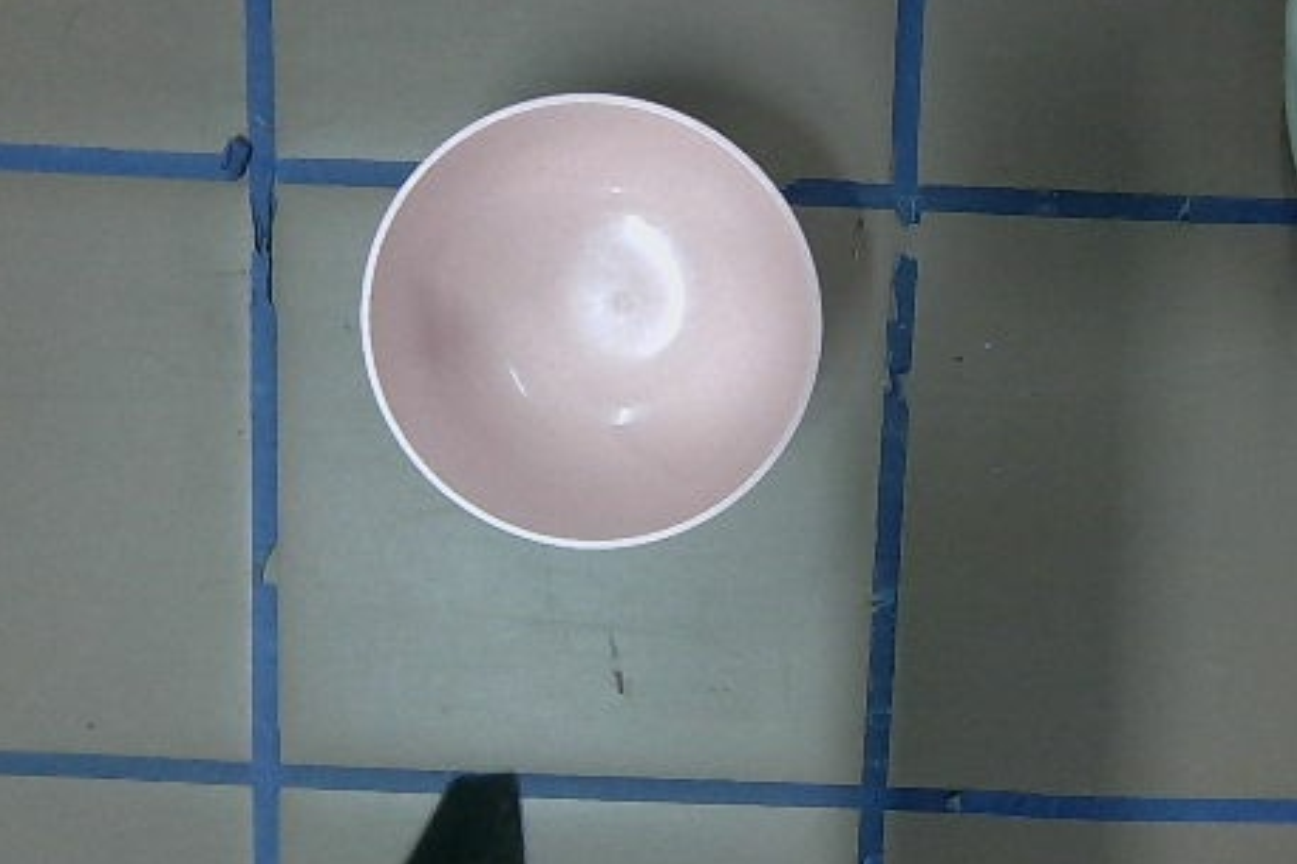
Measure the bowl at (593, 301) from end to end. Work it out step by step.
Real size ≈ 15.2 cm
Edges: (361, 320), (819, 320)
Size in the image = 819 - 361 = 458 px
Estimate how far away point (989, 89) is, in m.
0.483
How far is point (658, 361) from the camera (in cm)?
49.0
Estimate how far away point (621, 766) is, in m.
0.517
